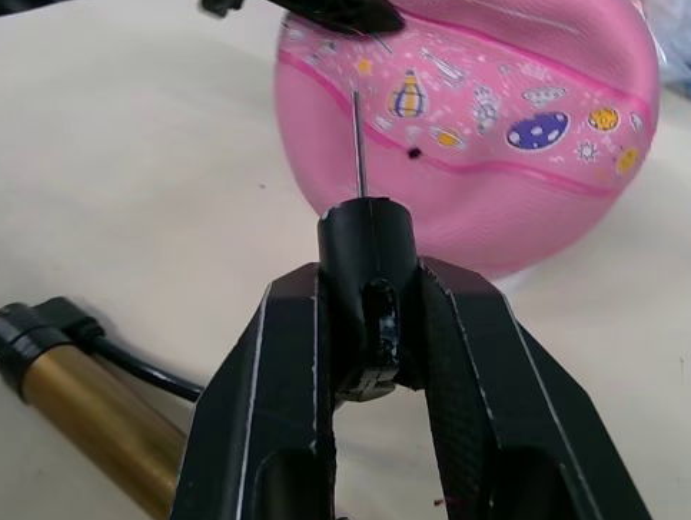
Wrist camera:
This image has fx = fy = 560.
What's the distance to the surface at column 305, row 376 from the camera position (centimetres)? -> It's about 6.5 cm away.
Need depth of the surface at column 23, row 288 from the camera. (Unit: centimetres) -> 27.0 cm, roughly.
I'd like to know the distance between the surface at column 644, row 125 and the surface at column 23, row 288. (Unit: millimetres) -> Just about 284 mm.
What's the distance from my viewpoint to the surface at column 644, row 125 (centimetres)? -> Roughly 20.7 cm from the viewpoint.
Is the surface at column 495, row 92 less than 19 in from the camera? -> Yes.
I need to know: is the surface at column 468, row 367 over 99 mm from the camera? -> No.
